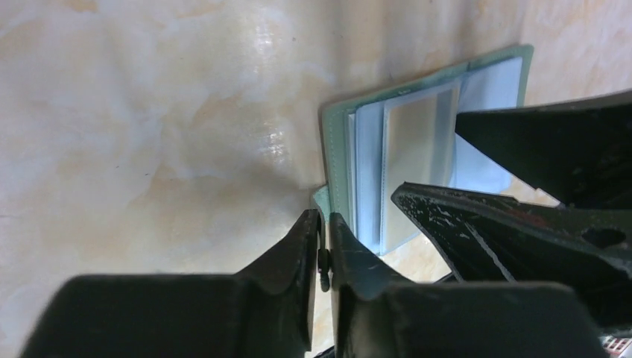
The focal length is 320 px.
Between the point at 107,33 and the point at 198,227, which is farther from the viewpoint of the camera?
the point at 198,227

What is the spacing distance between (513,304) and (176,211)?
0.122 m

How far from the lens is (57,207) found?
0.105 meters

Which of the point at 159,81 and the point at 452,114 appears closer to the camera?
the point at 159,81

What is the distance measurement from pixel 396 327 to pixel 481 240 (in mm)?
115

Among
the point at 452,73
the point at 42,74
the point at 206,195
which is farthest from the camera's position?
the point at 452,73

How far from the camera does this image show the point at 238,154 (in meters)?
0.132

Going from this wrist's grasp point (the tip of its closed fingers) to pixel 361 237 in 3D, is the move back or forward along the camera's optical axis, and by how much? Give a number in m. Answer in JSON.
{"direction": "forward", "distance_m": 0.037}

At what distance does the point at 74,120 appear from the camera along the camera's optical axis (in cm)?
9.8

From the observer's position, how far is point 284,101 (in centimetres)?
13.4

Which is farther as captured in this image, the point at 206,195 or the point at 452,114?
the point at 452,114

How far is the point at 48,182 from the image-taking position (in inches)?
3.96

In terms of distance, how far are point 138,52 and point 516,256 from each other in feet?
0.497

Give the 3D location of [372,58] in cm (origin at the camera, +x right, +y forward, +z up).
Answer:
(2.4, 14.9, 5.6)

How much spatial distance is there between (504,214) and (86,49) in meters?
0.146

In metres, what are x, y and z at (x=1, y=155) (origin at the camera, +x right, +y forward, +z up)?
(-0.093, 0.092, 0.007)

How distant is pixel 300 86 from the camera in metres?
0.135

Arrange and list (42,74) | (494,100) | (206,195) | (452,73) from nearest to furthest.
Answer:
(42,74), (206,195), (452,73), (494,100)

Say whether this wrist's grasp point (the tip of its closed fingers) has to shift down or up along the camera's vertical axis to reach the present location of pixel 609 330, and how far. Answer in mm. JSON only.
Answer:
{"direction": "down", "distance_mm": 27}

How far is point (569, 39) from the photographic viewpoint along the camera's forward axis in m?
0.237

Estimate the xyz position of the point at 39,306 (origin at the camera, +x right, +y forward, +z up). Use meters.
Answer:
(-0.100, 0.113, -0.045)

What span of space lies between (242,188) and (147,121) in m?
0.046

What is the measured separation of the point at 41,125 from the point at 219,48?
0.059m

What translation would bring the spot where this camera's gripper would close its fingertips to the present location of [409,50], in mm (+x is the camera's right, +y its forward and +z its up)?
(44, 10, 83)

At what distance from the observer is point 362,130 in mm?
158

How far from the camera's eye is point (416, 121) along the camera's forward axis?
0.176 m

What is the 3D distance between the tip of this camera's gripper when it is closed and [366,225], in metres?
0.045
